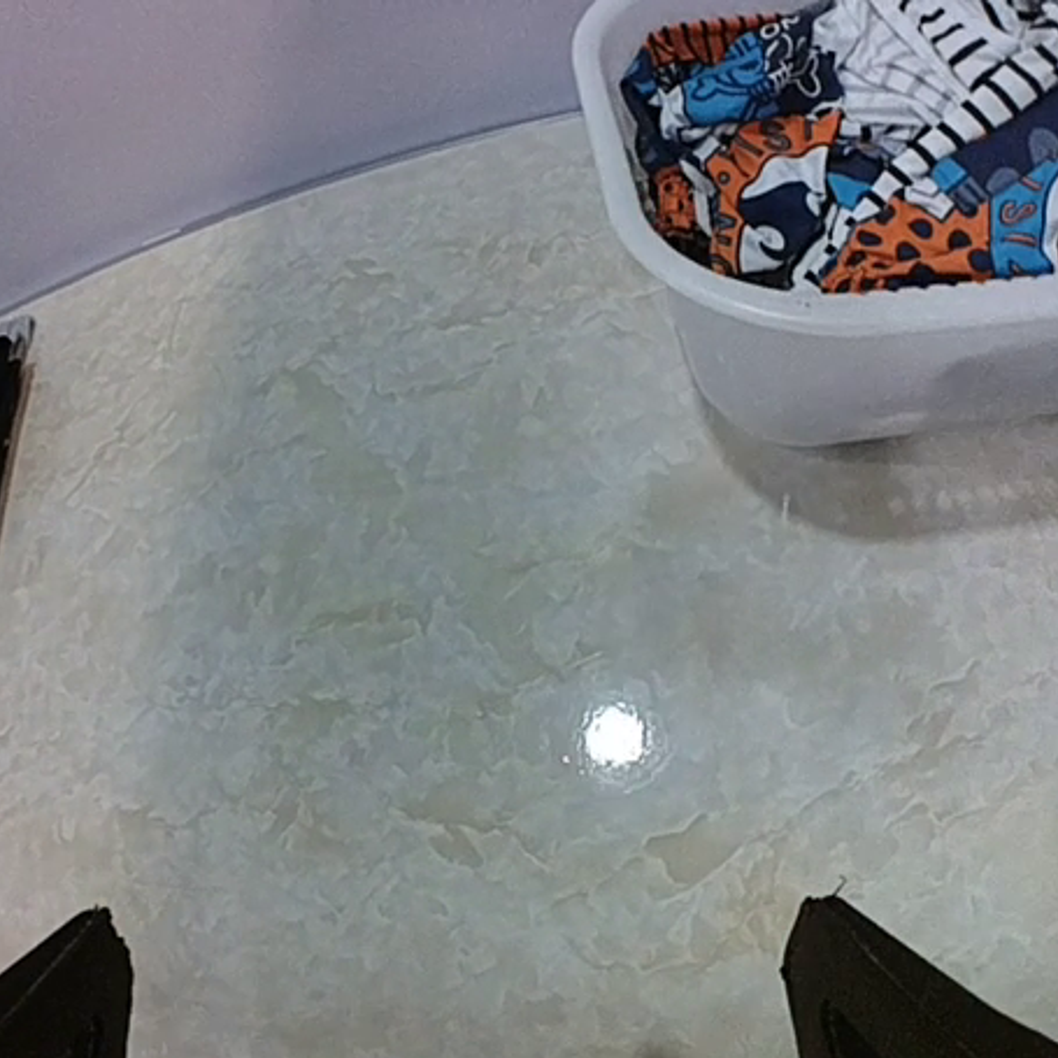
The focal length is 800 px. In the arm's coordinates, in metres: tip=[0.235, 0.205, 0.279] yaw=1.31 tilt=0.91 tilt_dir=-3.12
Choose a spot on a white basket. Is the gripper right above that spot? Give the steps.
White basket: pixel (801, 366)
Going straight down, the gripper lands at: (662, 906)
Gap right in the picture ≈ 0.089 m
Gap up in the picture ≈ 0.194 m
Picture right, in the arm's axes = (cos(yaw), sin(yaw)) = (cos(1.31), sin(1.31)) = (0.258, 0.966)
Picture up, in the arm's axes = (-sin(yaw), cos(yaw)) = (-0.966, 0.258)
Move = gap right · picture right + gap up · picture up = 0.089 · (0.258, 0.966) + 0.194 · (-0.966, 0.258) = (-0.164, 0.136) m
Goal = tip + move = (0.235, 0.205) + (-0.164, 0.136) = (0.071, 0.341) m
Distance to move = √((-0.164)² + 0.136²) = 0.213 m
Lined up (within 0.02 m)? 0.213 ≥ 0.02, so no
